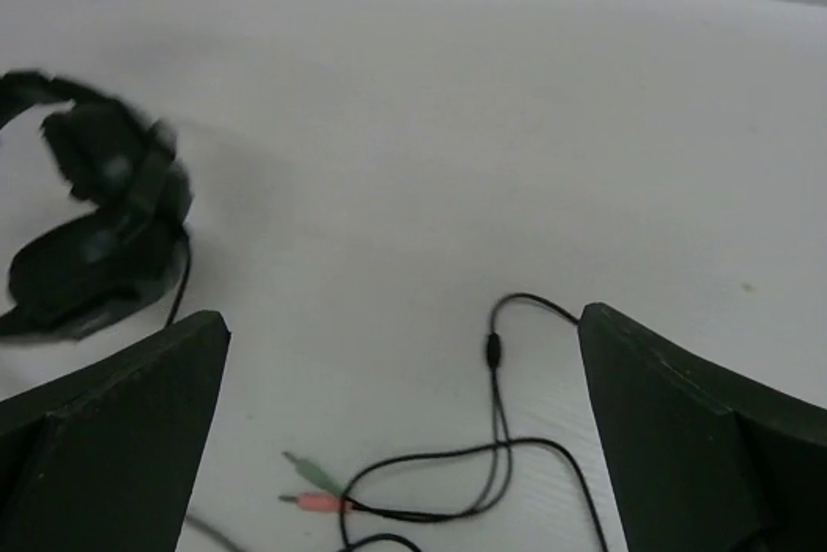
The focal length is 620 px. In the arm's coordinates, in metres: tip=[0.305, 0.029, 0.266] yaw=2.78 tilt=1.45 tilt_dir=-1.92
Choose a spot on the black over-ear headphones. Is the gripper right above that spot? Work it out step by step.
Black over-ear headphones: pixel (102, 266)
Where the gripper would land: (484, 505)
Gap right in the picture ≈ -0.184 m
Gap up in the picture ≈ 0.100 m
Picture right, in the arm's axes = (cos(yaw), sin(yaw)) = (cos(2.78), sin(2.78)) = (-0.935, 0.354)
Picture up, in the arm's axes = (-sin(yaw), cos(yaw)) = (-0.354, -0.935)
Move = gap right × picture right + gap up × picture up = -0.184 × (-0.935, 0.354) + 0.100 × (-0.354, -0.935) = (0.137, -0.159) m
Target = tip + move = (0.305, 0.029) + (0.137, -0.159) = (0.442, -0.130) m
Distance to move = √(0.137² + (-0.159)²) = 0.210 m
Lined up (within 0.02 m)? 0.210 ≥ 0.02, so no
